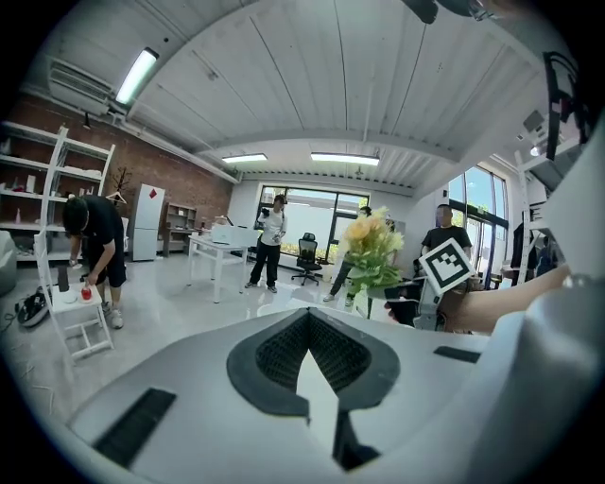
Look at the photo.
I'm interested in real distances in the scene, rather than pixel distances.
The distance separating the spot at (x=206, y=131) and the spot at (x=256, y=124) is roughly 1.21m.
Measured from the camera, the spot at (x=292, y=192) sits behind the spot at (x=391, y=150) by 2.32m.
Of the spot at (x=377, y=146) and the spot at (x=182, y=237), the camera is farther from the spot at (x=182, y=237).
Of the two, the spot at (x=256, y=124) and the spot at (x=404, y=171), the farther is the spot at (x=404, y=171).
